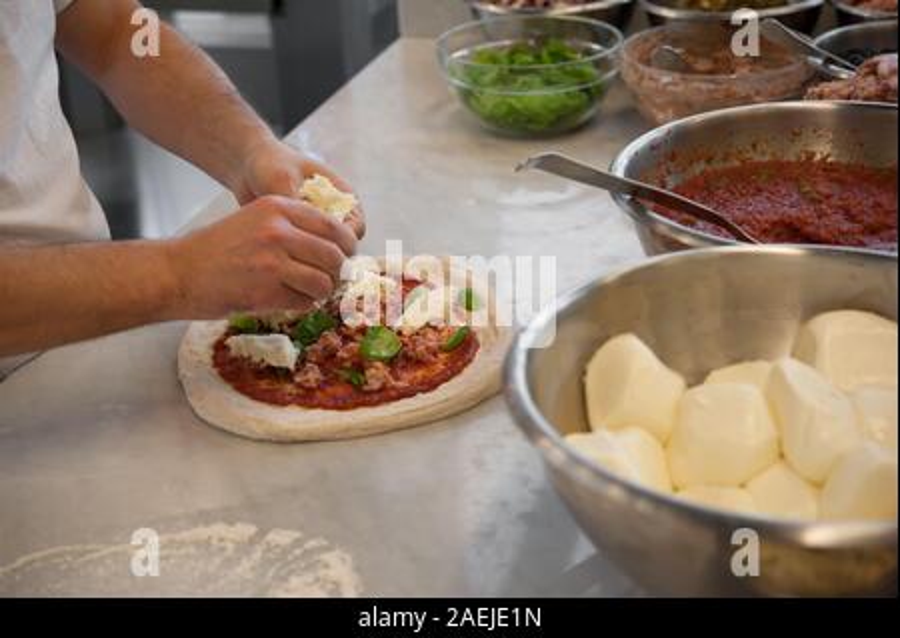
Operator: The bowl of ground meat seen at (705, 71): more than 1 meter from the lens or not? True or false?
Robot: True
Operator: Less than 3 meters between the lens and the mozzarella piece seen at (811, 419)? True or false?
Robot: True
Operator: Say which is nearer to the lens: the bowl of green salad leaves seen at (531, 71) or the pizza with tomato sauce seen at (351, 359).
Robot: The pizza with tomato sauce
